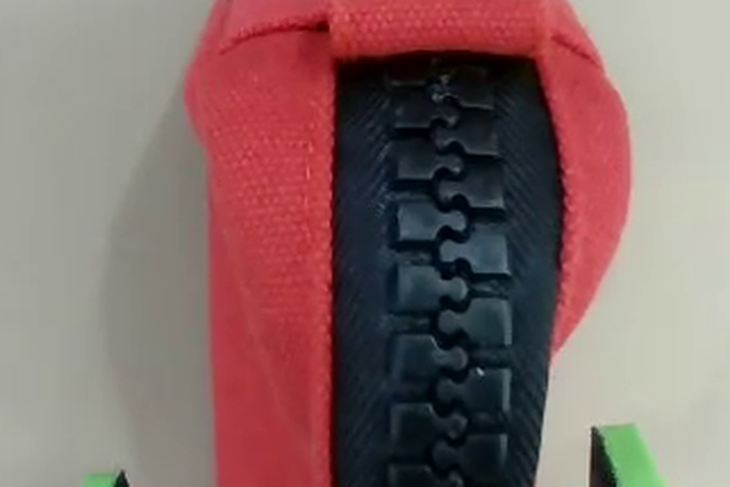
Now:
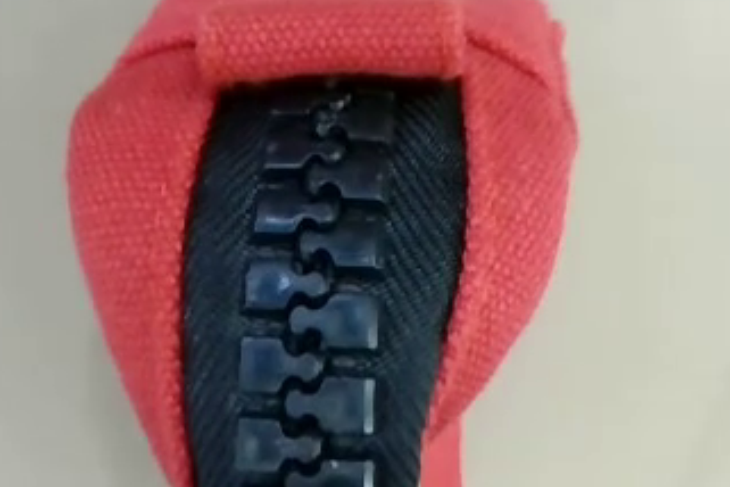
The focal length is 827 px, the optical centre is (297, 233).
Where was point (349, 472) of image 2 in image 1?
moved
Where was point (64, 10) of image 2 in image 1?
hidden
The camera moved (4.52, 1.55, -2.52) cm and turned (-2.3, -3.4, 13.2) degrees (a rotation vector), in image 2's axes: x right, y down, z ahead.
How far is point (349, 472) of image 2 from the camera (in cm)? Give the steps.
Same point in image 1: it moved, so can't triangulate
Estimated depth ≈ 7.5 cm
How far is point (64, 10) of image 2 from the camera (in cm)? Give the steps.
Same point in image 1: hidden, so can't triangulate
Estimated depth ≈ 20.9 cm
